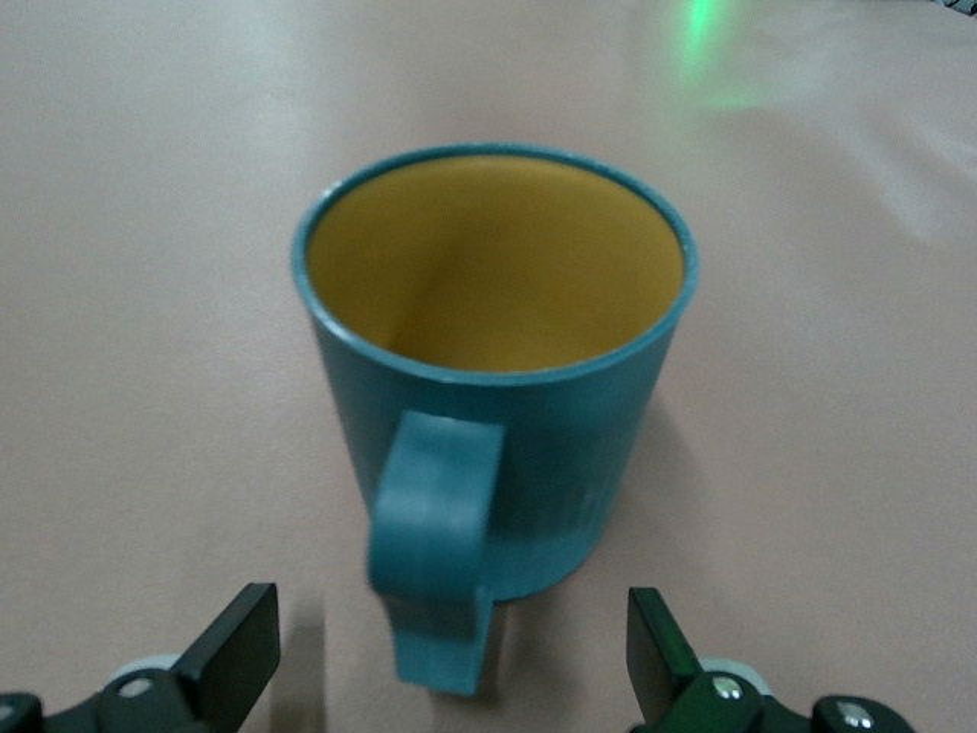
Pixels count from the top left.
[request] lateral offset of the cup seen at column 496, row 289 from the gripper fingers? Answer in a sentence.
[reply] Measured left/right from the fingertips, the cup sits 0.4 in right.
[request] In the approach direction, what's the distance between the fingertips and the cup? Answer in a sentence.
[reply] Measured along the approach axis, the fingertips are short of the cup by 0.5 in.
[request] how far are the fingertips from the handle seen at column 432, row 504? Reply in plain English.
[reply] Straight-line range from the fingertips to the handle seen at column 432, row 504: 3.3 in.
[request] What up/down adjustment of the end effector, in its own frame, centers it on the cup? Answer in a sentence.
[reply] In the gripper frame, the vertical correction needed to align with the cup is 3.4 in up.
